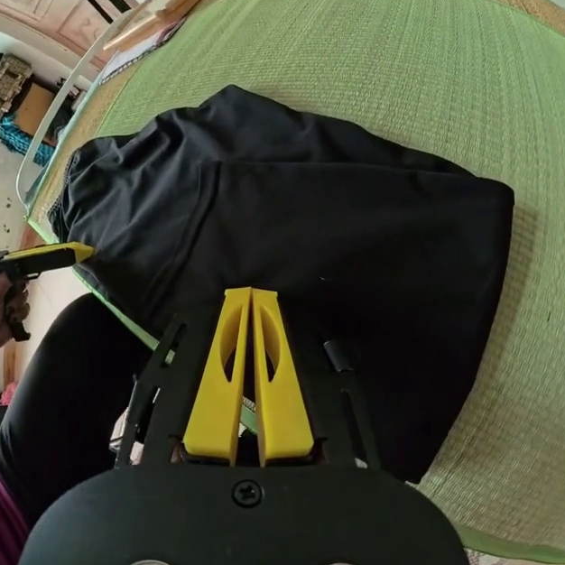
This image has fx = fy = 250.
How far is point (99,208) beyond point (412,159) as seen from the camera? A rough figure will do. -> 144 mm
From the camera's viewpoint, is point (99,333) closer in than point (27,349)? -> yep
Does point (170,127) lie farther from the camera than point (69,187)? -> nope
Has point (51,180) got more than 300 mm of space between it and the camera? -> yep
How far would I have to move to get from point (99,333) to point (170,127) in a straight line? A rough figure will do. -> 366 mm
